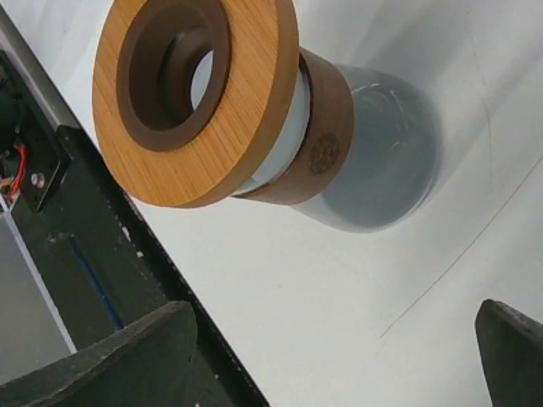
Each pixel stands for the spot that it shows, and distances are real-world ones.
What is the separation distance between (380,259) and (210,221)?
143mm

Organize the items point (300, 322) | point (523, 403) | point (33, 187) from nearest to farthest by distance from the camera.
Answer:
point (523, 403), point (300, 322), point (33, 187)

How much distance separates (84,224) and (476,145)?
1.161 feet

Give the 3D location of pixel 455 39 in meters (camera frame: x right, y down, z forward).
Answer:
(0.099, -0.088, 0.284)

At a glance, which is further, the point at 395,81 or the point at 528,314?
the point at 395,81

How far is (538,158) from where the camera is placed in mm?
248

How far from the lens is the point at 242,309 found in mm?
367

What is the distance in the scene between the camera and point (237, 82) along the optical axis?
0.590ft

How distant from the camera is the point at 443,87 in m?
0.28

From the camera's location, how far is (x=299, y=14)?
357mm

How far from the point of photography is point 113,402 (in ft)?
0.33

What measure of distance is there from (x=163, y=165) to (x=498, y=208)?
16.3 cm

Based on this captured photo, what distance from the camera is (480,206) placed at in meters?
0.27

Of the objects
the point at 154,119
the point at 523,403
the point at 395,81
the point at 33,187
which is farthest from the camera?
the point at 33,187

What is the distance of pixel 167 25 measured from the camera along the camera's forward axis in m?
0.21

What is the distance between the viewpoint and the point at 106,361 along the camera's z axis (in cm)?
10.2

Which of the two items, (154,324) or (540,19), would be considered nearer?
(154,324)

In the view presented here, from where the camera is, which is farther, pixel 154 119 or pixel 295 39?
pixel 154 119

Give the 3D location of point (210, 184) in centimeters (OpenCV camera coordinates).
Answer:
(-2.0, -0.6, 18.4)

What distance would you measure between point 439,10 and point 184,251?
24.1 centimetres

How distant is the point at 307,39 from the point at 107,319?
27.9 centimetres

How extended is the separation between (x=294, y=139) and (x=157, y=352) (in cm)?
10.8

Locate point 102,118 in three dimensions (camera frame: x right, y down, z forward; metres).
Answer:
(-0.067, -0.033, 0.228)
